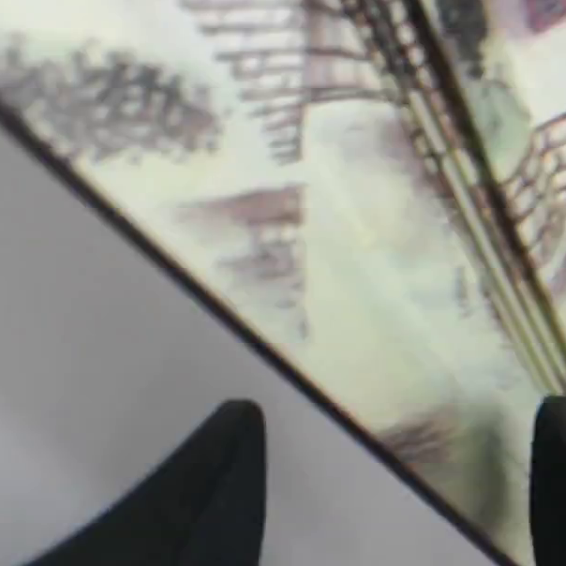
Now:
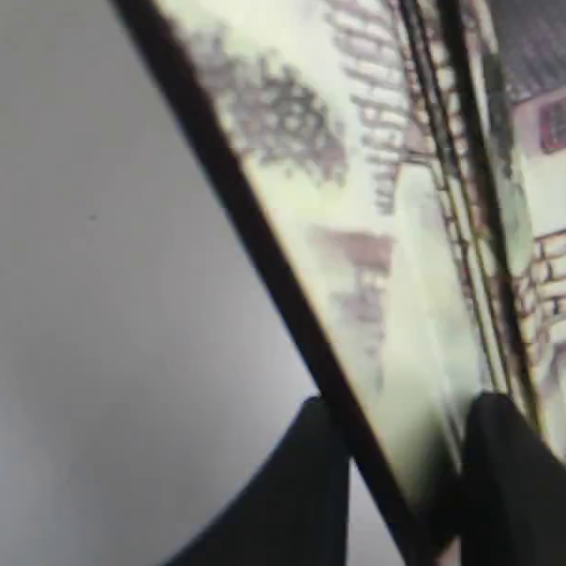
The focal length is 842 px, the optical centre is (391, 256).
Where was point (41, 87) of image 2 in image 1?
out of view
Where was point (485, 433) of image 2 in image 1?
on the gripper
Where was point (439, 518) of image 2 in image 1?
on the gripper
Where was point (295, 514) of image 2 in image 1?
on the gripper
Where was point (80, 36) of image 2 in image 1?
out of view
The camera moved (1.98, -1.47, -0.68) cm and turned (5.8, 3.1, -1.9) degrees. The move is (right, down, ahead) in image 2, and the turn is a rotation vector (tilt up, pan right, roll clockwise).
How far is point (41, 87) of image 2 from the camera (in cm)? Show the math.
Match in image 1: out of view, so can't triangulate
Estimated depth ≈ 23.6 cm
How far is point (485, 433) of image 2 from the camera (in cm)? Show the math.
Match in image 1: it moves with the camera, so can't triangulate
Estimated depth ≈ 10.3 cm
